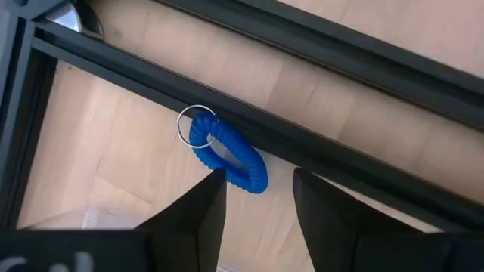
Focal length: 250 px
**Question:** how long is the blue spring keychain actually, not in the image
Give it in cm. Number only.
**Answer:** 7.1

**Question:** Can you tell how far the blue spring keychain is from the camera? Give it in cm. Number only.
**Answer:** 14.4

